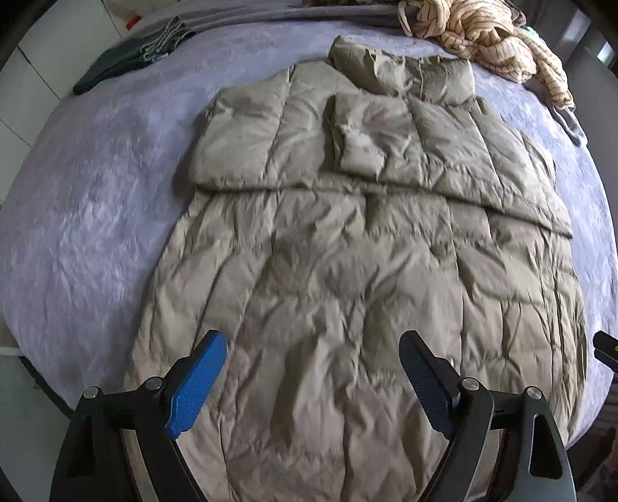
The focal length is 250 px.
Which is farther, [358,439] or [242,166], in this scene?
[242,166]

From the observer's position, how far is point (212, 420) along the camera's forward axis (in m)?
0.173

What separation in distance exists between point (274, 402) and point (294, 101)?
0.326m

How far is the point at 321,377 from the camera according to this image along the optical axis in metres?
0.178

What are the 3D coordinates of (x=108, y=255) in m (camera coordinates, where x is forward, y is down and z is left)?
(0.258, 0.002, 0.274)

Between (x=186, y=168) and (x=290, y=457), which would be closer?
(x=290, y=457)

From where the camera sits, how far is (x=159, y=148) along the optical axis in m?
0.292

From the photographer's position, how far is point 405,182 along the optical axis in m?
0.225

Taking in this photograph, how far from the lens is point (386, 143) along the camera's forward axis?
234 millimetres

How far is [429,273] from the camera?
205mm

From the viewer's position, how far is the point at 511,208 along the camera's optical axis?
8.33 inches

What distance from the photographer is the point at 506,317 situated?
190 mm

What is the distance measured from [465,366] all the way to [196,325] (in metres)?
0.252

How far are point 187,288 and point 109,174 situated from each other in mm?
252

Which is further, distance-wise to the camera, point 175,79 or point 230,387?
point 175,79

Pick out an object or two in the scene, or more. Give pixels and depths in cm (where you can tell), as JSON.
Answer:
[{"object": "lavender fuzzy bed cover", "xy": [90, 193]}, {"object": "beige quilted puffer jacket", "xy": [349, 253], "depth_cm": 21.6}, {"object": "cream striped garment", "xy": [489, 36]}]

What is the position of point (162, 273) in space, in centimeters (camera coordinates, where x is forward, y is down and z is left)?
(23.4, 2.2, 15.9)

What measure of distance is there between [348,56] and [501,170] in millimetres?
262
